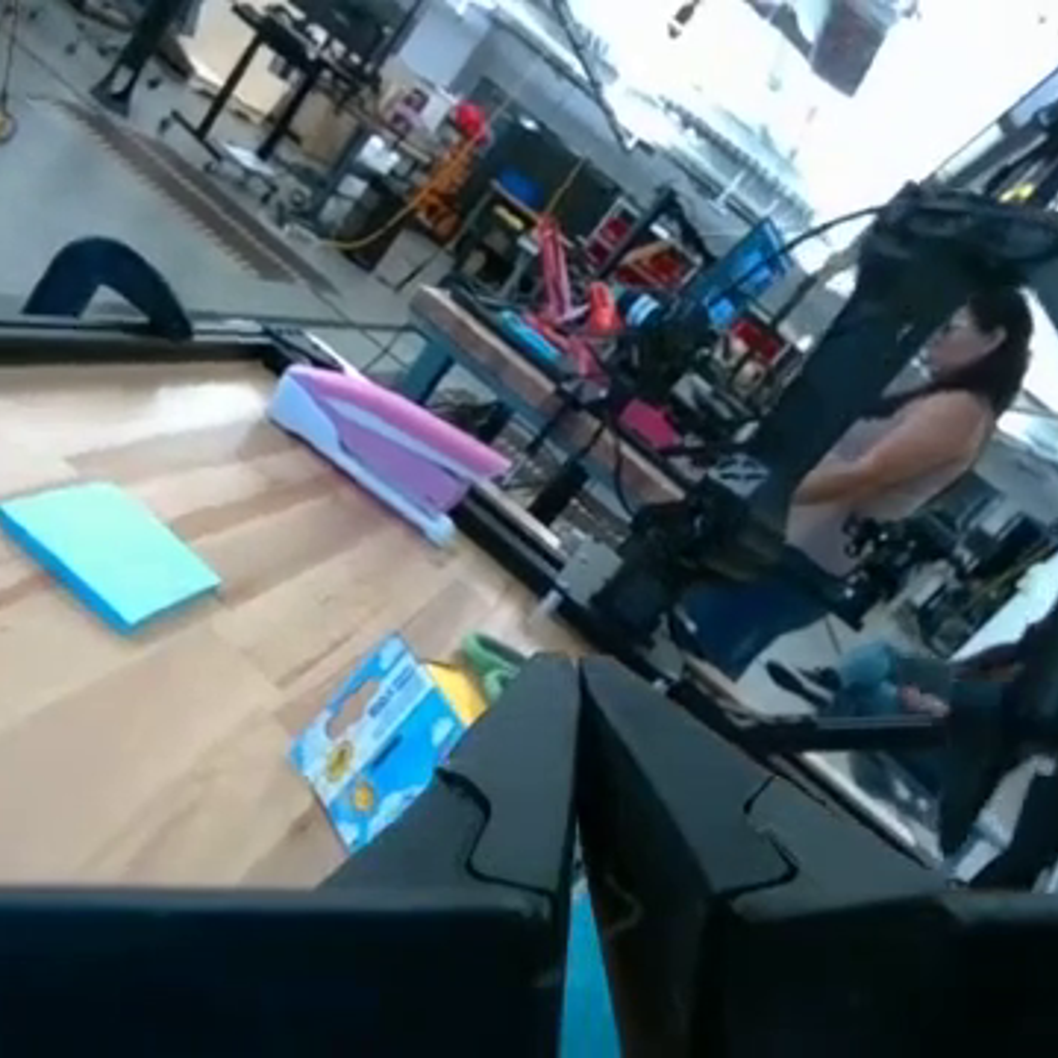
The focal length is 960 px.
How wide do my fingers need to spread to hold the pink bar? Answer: 7.5 centimetres
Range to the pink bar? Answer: 71.5 centimetres
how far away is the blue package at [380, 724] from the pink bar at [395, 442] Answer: 36.1 centimetres
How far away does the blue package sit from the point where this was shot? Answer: 38.7 centimetres
